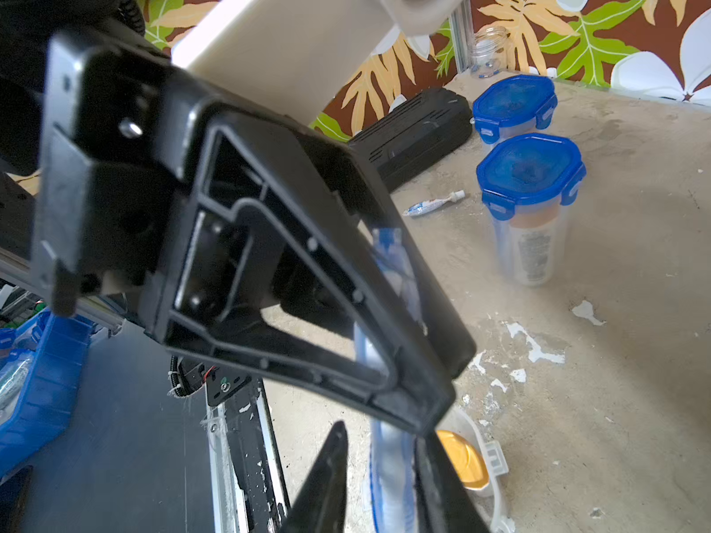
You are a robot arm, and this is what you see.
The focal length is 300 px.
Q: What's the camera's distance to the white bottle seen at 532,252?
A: 0.314 metres
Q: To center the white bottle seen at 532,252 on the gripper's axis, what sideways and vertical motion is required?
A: right: 0.159 metres, down: 0.040 metres
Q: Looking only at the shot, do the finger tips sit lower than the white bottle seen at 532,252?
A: yes
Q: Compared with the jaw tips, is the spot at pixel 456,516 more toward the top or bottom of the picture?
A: bottom
